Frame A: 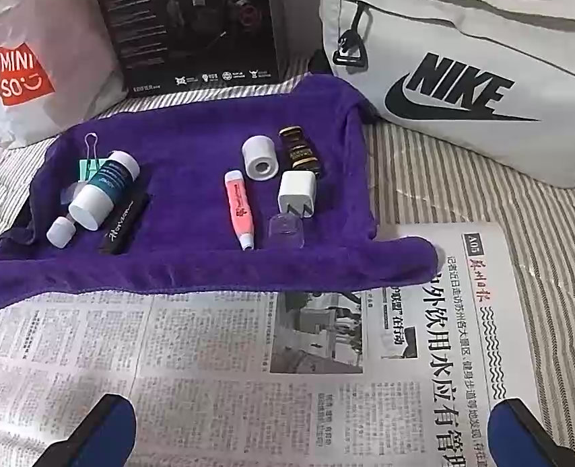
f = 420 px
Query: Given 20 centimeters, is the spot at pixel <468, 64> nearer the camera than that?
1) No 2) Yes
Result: 1
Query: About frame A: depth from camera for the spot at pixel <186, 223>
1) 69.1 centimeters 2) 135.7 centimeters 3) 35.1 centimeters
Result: 3
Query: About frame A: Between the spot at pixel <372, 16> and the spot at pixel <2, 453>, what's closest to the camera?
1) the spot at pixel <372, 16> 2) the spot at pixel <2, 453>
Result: 2
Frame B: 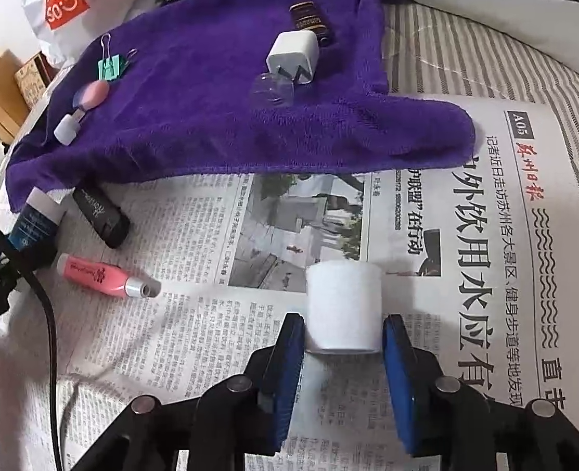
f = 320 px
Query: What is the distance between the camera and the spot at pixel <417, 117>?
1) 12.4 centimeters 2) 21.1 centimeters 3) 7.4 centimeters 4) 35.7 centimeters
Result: 1
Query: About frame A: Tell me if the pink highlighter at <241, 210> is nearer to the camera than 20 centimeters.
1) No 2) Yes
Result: 1
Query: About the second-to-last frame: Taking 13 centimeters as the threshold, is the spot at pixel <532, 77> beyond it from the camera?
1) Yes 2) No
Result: 1
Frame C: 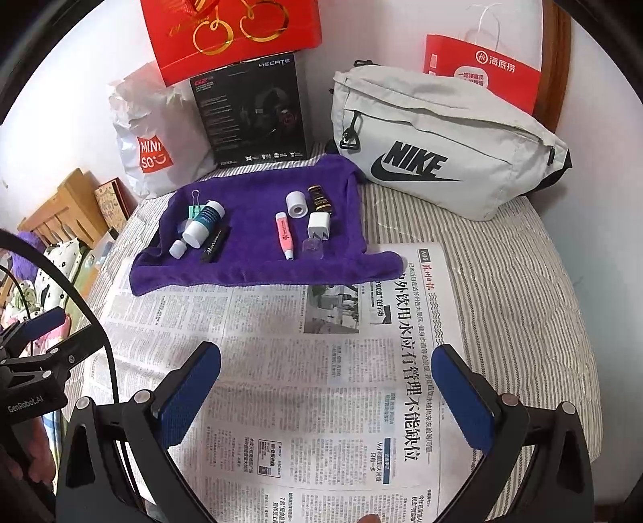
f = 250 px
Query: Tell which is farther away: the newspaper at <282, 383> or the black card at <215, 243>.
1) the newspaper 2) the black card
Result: 2
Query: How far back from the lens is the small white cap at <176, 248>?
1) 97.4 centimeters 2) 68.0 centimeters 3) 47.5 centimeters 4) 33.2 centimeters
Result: 4
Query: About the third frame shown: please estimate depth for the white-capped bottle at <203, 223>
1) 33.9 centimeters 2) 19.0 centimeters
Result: 1
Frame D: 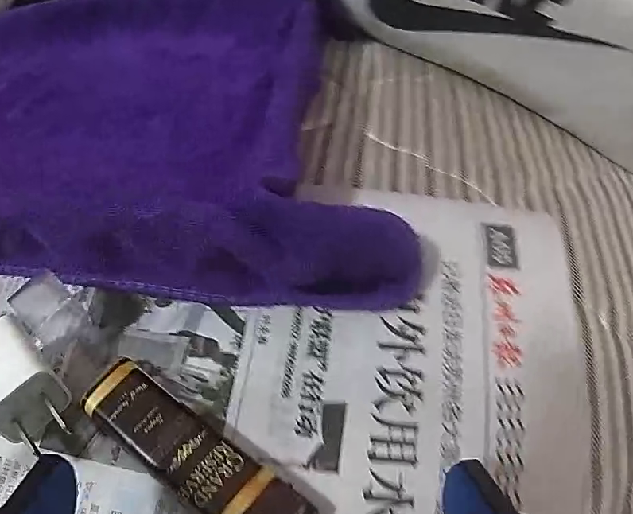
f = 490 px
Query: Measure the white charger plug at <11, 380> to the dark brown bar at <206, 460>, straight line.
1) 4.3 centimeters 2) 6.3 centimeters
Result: 2
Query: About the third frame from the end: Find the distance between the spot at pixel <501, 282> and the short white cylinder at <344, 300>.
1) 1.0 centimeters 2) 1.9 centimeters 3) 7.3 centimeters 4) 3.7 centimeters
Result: 3
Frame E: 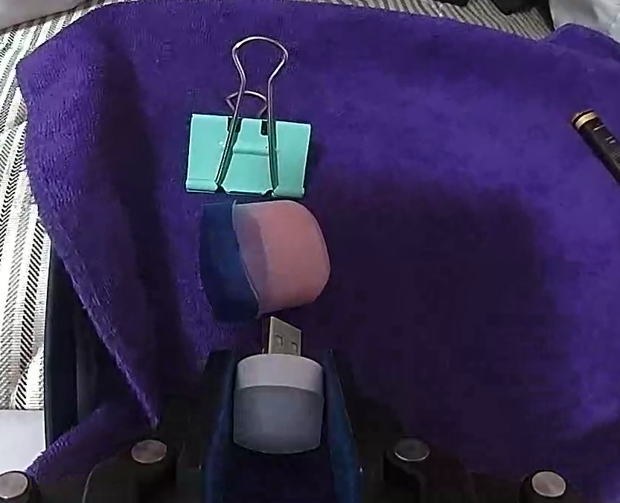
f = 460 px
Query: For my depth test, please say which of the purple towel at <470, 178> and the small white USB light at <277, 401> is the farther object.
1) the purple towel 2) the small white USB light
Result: 1
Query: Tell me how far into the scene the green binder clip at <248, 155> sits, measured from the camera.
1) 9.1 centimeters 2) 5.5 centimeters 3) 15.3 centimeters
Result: 3
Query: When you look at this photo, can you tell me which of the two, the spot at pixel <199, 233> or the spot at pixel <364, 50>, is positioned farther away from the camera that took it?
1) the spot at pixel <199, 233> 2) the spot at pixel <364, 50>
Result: 2
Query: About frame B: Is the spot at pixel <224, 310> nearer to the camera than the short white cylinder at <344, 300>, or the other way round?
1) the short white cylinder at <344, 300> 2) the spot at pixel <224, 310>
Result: 1
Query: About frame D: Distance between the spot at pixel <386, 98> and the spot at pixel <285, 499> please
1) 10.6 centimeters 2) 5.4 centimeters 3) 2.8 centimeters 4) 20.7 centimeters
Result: 4
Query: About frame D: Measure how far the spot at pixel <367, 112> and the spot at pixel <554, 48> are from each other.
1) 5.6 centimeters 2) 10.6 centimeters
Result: 2
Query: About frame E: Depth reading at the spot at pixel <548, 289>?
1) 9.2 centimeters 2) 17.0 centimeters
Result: 2
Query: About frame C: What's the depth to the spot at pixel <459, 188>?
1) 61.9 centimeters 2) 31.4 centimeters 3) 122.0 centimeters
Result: 2
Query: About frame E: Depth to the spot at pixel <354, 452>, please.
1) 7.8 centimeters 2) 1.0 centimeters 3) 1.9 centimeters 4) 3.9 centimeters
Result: 1
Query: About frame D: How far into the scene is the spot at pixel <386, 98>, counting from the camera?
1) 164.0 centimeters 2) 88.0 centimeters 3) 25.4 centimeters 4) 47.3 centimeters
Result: 3
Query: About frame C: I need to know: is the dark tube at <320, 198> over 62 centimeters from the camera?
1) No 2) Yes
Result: 1
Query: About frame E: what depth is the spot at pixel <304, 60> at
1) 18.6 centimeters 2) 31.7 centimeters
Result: 1
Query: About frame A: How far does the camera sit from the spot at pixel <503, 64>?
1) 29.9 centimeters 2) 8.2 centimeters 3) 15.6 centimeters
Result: 1
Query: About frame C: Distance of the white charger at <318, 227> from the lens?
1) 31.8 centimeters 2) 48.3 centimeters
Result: 1
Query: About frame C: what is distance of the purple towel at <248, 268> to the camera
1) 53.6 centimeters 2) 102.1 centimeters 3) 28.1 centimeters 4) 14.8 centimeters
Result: 3
